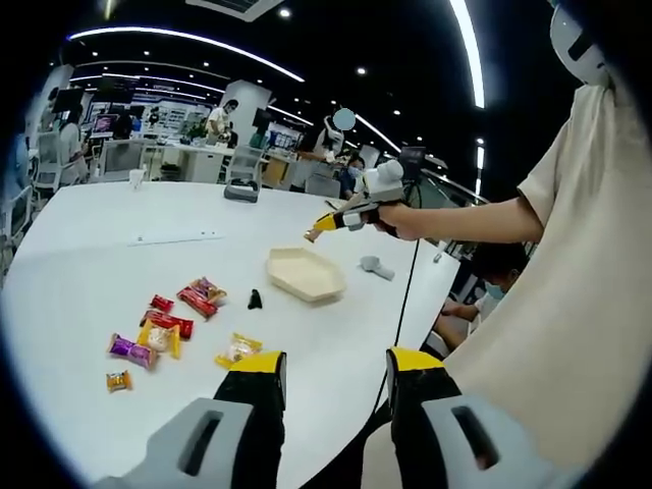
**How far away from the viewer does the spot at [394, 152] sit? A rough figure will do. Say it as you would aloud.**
five hundred twenty-two centimetres

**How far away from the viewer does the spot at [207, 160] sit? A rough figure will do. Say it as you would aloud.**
two hundred twenty-seven centimetres

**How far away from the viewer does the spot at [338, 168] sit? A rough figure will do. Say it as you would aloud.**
one hundred eighty centimetres

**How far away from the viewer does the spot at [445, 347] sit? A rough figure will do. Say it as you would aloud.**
sixty-six centimetres

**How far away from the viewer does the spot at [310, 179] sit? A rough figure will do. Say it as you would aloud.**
one hundred sixty-six centimetres

